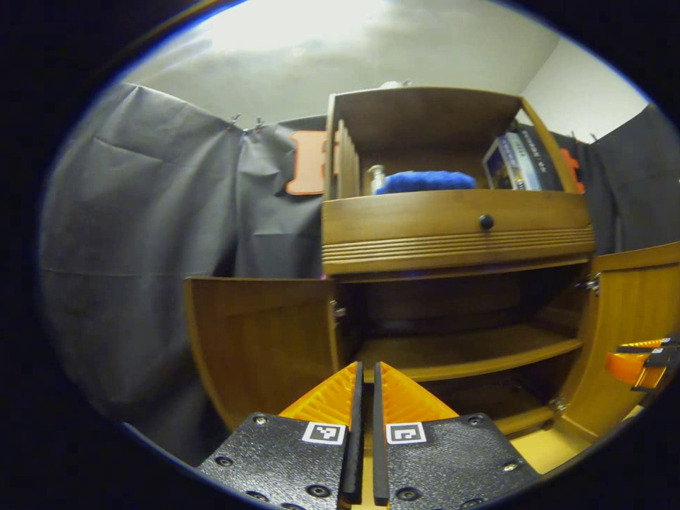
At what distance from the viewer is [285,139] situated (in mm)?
843

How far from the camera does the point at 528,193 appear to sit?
0.904ft

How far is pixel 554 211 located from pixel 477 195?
16.2 centimetres

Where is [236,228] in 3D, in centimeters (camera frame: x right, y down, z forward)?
(-35.5, -10.1, 71.0)

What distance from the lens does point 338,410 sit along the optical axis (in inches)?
3.20

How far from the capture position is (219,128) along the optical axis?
0.675 m

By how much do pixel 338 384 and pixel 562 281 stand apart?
0.532 m

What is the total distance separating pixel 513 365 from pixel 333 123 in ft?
2.421

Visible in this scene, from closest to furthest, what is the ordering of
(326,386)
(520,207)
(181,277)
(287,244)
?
1. (326,386)
2. (520,207)
3. (181,277)
4. (287,244)

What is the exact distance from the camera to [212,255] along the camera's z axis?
603 millimetres

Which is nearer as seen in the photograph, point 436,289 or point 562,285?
point 562,285

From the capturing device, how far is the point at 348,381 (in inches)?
4.31

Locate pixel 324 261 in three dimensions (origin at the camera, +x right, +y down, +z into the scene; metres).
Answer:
(-0.025, 0.011, 0.362)

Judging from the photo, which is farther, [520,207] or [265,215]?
[265,215]

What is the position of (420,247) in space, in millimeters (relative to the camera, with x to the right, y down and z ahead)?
(119, -13, 322)

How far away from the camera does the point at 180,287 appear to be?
0.497 m

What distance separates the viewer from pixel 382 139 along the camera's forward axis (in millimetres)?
676

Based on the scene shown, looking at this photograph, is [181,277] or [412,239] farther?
[181,277]

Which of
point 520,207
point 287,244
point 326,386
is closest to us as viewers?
point 326,386

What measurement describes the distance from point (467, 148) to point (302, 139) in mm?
649

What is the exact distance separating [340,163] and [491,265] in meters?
0.471

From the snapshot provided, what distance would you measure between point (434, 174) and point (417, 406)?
1.337 ft

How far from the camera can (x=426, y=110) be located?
0.507m
